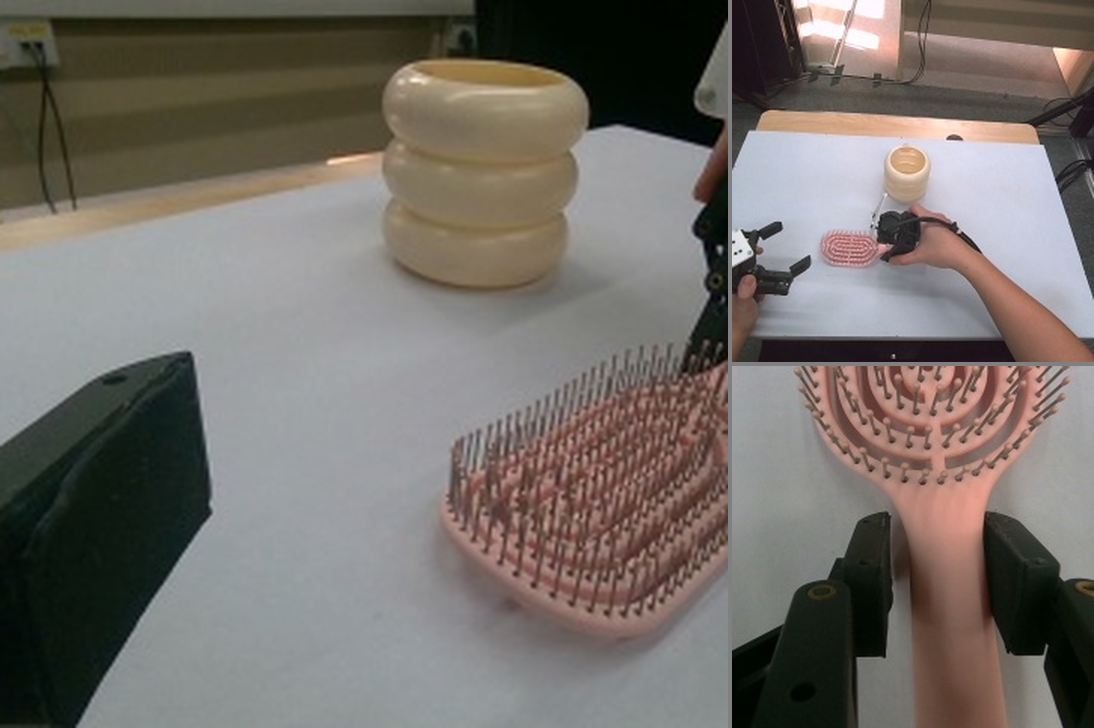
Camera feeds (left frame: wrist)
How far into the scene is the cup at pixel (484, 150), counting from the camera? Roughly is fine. The camera is 12in from the cup at pixel (484, 150).
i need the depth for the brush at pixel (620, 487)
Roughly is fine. The camera is 8in from the brush at pixel (620, 487).
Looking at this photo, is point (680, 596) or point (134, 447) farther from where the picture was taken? Point (680, 596) is the farther one.
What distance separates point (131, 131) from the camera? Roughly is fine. It's 59in away.
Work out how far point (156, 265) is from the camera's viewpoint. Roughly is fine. 15in from the camera.
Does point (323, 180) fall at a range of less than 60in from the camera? Yep
